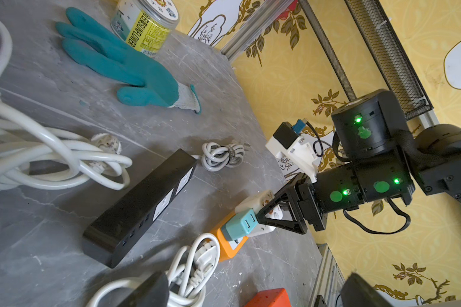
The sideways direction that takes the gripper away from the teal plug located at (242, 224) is right.
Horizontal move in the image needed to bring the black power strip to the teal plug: right.
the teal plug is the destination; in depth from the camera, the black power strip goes farther
